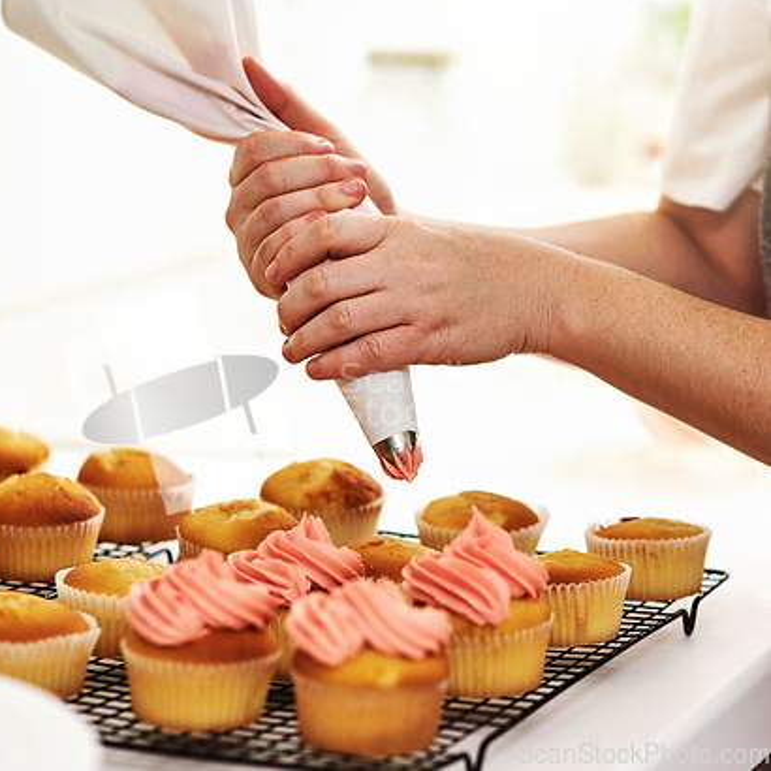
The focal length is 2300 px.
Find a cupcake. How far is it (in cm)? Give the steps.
Pixel: (487, 610)
Edge pixels: (472, 514), (514, 694)
Span in the image = √((514 - 472)² + (694 - 514)²) = 185 px
Actual span ≈ 7.9 cm
Depth = focal length × actual span / span in the image = 2300 × 7.9 / 185 = 98.2 cm
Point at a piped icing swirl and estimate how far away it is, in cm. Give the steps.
Pixel: (365, 623)
Edge pixels: (288, 621), (450, 627)
Span in the image = √((450 - 288)² + (627 - 621)²) = 162 px
Actual span ≈ 6.4 cm
Depth = focal length × actual span / span in the image = 2300 × 6.4 / 162 = 90.9 cm
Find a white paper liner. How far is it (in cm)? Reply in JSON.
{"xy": [27, 657], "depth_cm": 93.9}
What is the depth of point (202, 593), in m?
0.941
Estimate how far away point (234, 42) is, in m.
1.056
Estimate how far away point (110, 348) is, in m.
1.153
